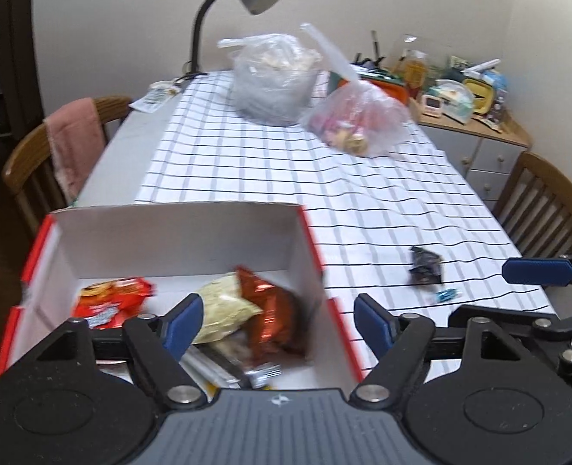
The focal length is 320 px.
Q: Depth reading at the red bag at (111, 301)?
A: 27.9 cm
Q: Report the point-to-point distance between the cluttered sideboard at (463, 99) and the small dark wrapped snack at (427, 265).
A: 78.6 cm
Q: Depth to the pale yellow bag at (227, 306), please.
A: 27.4 cm
Q: How far is the tiny blue wrapper at (448, 294) from me, looking through this camera?
A: 40.4 cm
Q: What's the camera's distance to the copper foil bag at (274, 314)?
A: 29.0 cm
Q: Estimate how far from the lens the cluttered sideboard at (463, 99) is.
A: 88.4 cm
